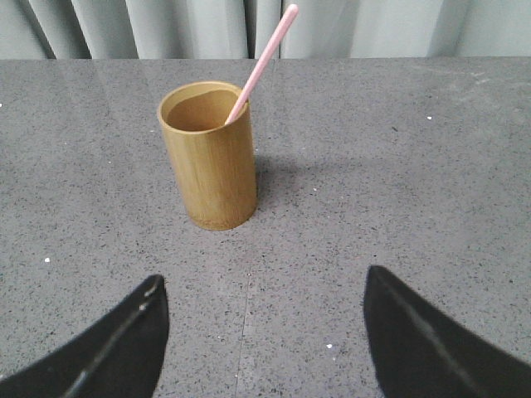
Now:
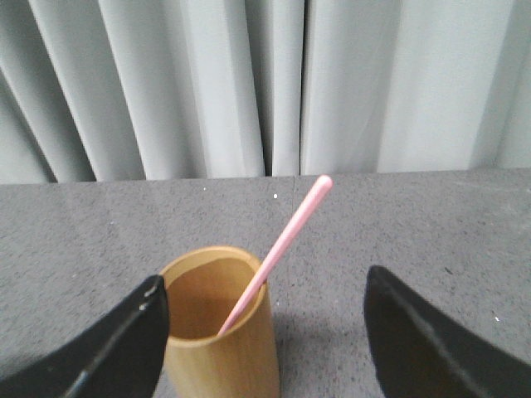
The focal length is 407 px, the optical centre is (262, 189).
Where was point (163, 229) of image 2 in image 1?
[158, 97]
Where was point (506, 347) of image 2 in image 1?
[428, 176]
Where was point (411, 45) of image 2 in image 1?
out of view
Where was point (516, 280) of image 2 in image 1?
[446, 135]
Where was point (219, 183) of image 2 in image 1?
[206, 63]
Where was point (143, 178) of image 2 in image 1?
[136, 58]
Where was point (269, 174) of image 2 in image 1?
[252, 57]
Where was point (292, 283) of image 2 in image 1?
[269, 137]
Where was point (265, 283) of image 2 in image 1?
[247, 101]
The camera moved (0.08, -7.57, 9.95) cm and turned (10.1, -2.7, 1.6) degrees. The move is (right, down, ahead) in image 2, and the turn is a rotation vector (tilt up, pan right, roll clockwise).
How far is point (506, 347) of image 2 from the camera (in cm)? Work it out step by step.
In image 1: (428, 176)
Lens distortion: small
With the camera's turn undone = (428, 176) rotated by (-10.1, 2.7, -1.6) degrees = (453, 244)
Parallax in y = 244 - 347 = -103 px
Pixels from centre = 244 - 189 = 55 px
Depth = (focal length × move down - pixels from centre × move ahead) / parallax = (407 × (-7.57) - 55 × 9.95) / (-103) = (-3080.99 - 547.25) / (-103) = -3628.24 / (-103) = 35.2 cm
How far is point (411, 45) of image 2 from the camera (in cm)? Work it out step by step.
In image 1: out of view, so can't triangulate
Depth by eye ≈ 52.7 cm
